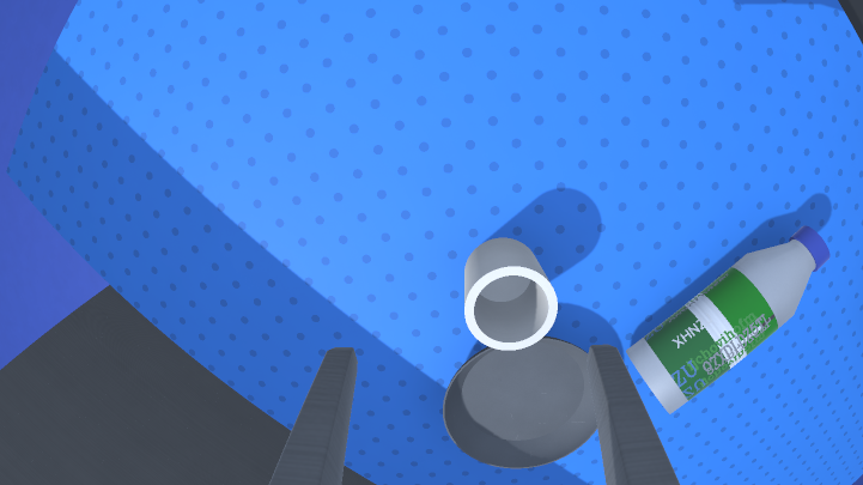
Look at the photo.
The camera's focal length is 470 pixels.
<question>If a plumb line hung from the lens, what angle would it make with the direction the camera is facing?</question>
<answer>18°</answer>
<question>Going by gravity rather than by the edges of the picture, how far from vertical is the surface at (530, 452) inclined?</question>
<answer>38°</answer>
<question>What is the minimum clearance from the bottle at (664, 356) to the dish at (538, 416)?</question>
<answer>1.9 centimetres</answer>
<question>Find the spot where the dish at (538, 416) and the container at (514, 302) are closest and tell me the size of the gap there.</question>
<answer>1.1 centimetres</answer>
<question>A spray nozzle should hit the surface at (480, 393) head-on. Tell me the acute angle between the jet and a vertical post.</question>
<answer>0°</answer>
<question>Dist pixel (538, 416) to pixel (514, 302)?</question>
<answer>9.5 centimetres</answer>
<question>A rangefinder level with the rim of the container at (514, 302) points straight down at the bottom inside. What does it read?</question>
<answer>4.8 centimetres</answer>
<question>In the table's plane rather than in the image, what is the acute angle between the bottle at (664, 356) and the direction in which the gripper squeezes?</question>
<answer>39°</answer>
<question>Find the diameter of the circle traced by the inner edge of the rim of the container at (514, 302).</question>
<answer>3.9 centimetres</answer>
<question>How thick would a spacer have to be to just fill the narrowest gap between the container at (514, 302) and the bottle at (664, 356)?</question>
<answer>7.1 centimetres</answer>
